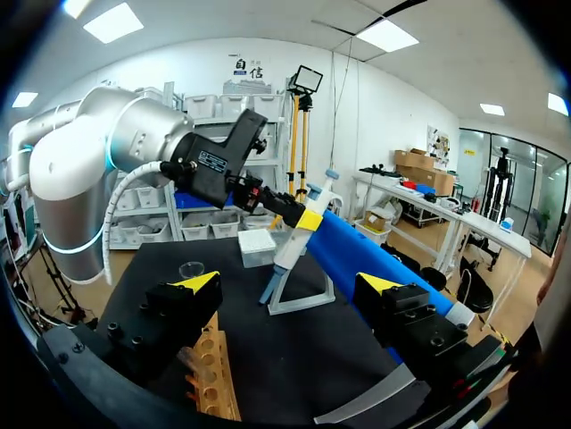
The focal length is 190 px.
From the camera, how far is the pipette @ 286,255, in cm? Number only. 25
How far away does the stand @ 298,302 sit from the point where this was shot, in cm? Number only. 41
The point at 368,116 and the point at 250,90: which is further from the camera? point at 368,116
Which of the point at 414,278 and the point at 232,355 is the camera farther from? point at 232,355
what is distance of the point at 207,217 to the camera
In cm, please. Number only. 203
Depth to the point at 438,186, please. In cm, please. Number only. 226
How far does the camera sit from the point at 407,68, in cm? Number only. 192
